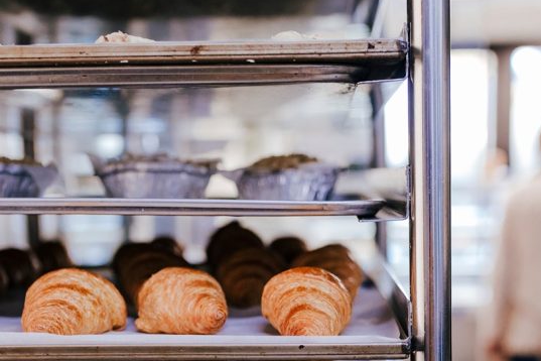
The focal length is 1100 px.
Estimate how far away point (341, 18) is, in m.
1.480
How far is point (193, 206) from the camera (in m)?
1.066
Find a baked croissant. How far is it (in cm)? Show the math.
Position in the image: (73, 304)
Edges: (25, 304), (125, 305)
Span in pixels = sqrt((125 - 25)^2 + (305 - 304)^2) = 100 px
True span ≈ 10.4 cm
Depth = focal length * true span / span in pixels = 1100 * 10.4 / 100 = 114.4 cm
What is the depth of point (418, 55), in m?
1.017
